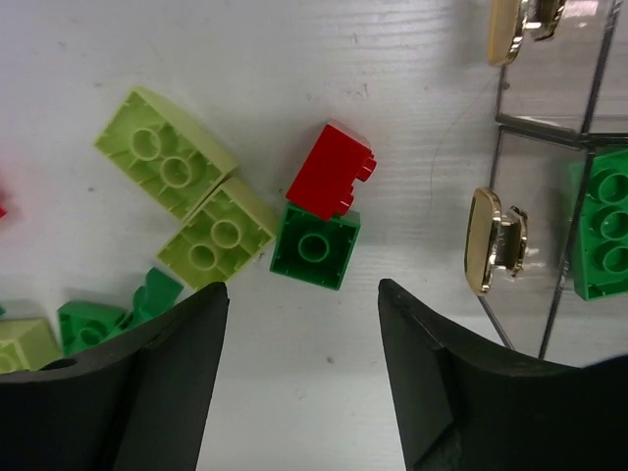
- If the camera swivels sideways, in which direction, left or right, is the green brick at <155, 142> lost before it is ever centred?
- right
- If your eyes travel down the frame, which of the green brick at <155, 142> or the thin green lego at <228, 231> is the final one they meet?
- the thin green lego
- Would a gripper entering from the left border of the photo reach the green brick at <155, 142> sooner than one entering from the right border?
- yes
